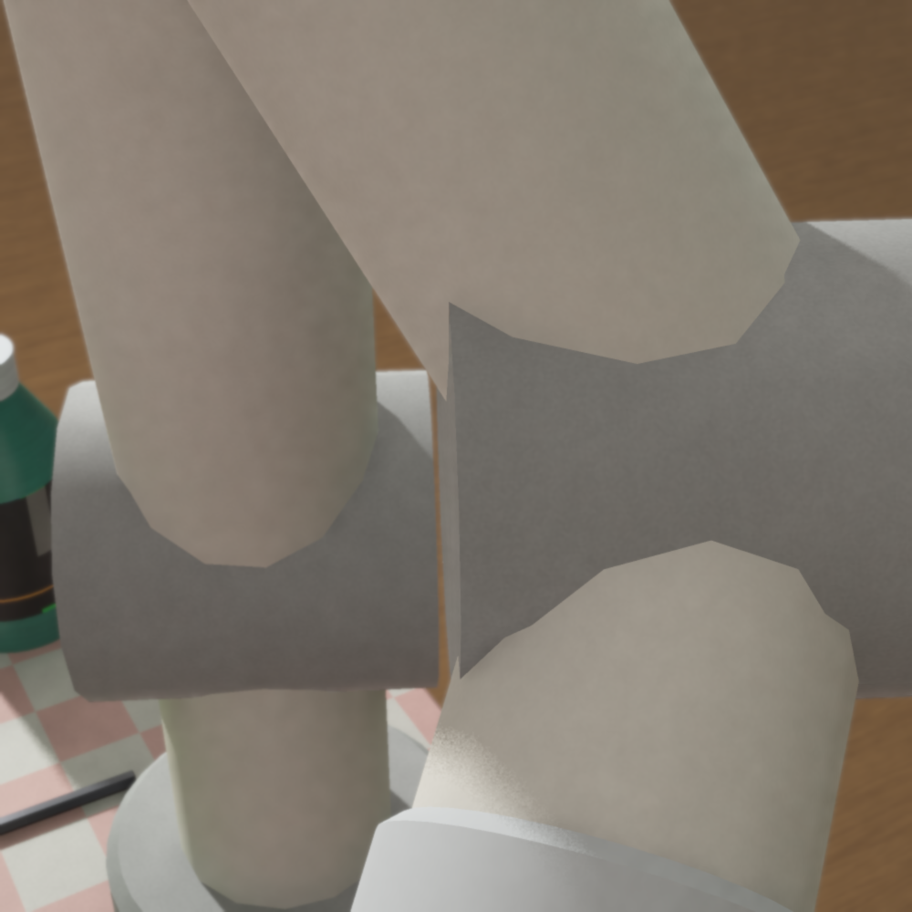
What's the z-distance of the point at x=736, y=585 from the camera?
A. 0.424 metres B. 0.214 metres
B
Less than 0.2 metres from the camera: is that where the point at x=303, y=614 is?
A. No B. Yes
A
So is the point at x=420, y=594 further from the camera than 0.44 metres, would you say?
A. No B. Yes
A
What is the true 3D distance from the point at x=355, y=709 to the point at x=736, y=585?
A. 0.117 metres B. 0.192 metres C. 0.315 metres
B
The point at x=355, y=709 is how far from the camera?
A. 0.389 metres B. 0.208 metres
A
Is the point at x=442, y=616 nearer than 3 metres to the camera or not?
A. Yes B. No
A
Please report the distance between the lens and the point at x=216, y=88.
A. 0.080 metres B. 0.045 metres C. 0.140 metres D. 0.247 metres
D
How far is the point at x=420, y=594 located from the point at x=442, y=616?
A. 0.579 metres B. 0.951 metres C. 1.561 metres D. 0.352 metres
C
